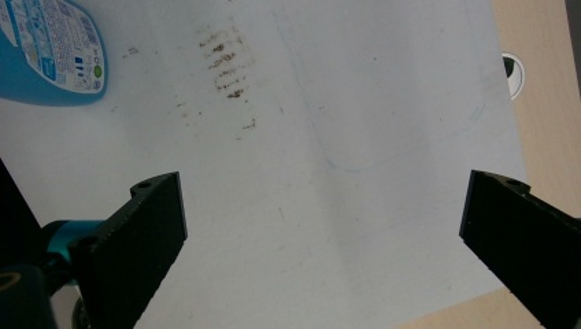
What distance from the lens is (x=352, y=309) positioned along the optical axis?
1.127 ft

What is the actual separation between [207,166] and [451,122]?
257 millimetres

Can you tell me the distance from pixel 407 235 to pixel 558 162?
0.666 feet

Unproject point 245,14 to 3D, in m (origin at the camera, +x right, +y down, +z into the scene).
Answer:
(-0.042, -0.141, 0.280)

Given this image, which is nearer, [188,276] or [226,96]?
[226,96]

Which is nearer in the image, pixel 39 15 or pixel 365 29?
pixel 39 15

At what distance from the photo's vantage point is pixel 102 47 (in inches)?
10.68

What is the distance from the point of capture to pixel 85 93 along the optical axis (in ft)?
0.835

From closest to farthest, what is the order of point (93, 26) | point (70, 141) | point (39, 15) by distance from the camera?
point (39, 15) < point (93, 26) < point (70, 141)

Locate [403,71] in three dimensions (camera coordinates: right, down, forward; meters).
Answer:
(0.114, -0.092, 0.298)

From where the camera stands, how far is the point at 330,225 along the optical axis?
323mm

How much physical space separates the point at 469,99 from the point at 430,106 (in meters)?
0.041

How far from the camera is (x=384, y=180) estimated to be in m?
0.317

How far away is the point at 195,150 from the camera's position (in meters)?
0.301

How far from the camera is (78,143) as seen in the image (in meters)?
0.294

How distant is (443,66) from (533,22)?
11.8cm

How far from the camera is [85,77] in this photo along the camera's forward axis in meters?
0.249

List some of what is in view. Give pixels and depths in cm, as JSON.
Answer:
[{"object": "round sticker", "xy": [513, 67], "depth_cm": 32.3}, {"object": "bottle", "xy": [47, 55], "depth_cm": 20.9}]
